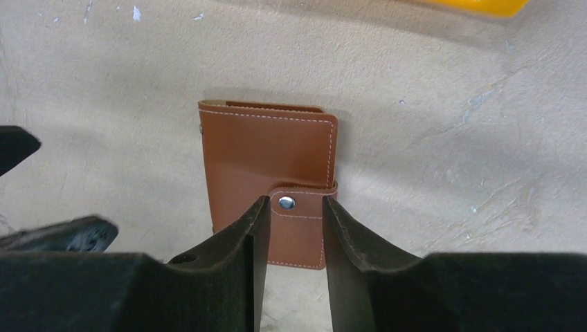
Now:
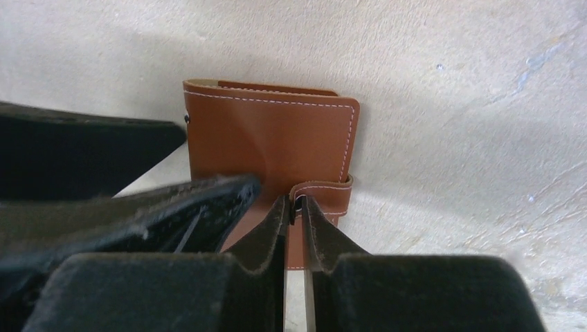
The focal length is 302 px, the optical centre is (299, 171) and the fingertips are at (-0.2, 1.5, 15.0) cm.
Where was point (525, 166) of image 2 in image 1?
[469, 184]
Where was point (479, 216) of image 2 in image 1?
[434, 224]
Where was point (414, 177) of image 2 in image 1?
[382, 190]
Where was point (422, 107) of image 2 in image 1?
[388, 133]
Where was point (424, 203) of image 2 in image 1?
[390, 212]
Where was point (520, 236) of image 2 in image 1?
[467, 241]
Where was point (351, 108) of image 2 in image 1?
[330, 123]
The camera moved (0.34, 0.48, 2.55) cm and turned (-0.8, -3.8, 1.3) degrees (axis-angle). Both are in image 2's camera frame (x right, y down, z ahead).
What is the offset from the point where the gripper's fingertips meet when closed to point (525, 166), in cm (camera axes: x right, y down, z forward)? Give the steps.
Same point in image 1: (469, 184)
Lens distortion: small
Corrected for the turn = (469, 184) rotated by (0.8, 3.8, -1.3) degrees = (497, 176)
Shift in x = 497 - 525 = -28 px
Pixels from centre = 497 - 299 = 198 px
Depth = (focal length * move right - pixels from centre * move ahead) / shift = (302 * 0.34 - 198 * 2.55) / (-28) = (102.68 - 504.9) / (-28) = -402.22 / (-28) = 14.4 cm
Right of the camera: about 11.0 cm
Down from the camera: about -0.2 cm
From the fingertips = (right, down, depth) - fingertips = (11.0, -0.2, 14.4) - (-0.2, 1.5, 15.0) = (11.2, -1.7, -0.6) cm
Would the fingertips close on that exact spot? no
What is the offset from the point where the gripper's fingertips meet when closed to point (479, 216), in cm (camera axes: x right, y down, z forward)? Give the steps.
Same point in image 1: (434, 224)
Lens distortion: small
Corrected for the turn = (434, 224) rotated by (0.8, 3.8, -1.3) degrees = (460, 218)
Shift in x = 460 - 479 = -19 px
Pixels from centre = 460 - 299 = 161 px
Depth = (focal length * move right - pixels from centre * move ahead) / shift = (302 * 0.34 - 161 * 2.55) / (-19) = (102.68 - 410.55) / (-19) = -307.87 / (-19) = 16.2 cm
Right of the camera: about 9.8 cm
Down from the camera: about 2.5 cm
From the fingertips = (right, down, depth) - fingertips = (9.8, 2.5, 16.2) - (-0.2, 1.5, 15.0) = (10.0, 1.0, 1.2) cm
Would the fingertips close on that exact spot? no
